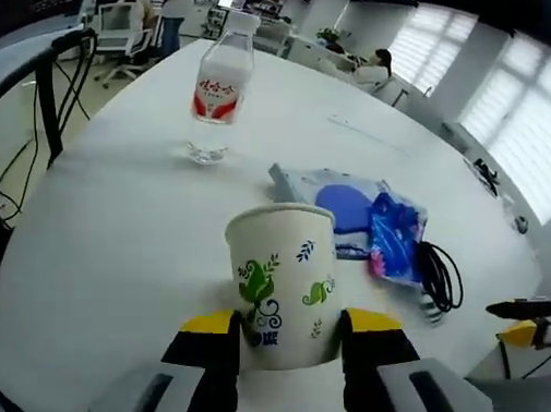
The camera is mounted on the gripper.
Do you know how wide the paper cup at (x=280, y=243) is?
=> Best guess: 4.8 centimeters.
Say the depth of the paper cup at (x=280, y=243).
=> The depth is 10.7 centimeters.
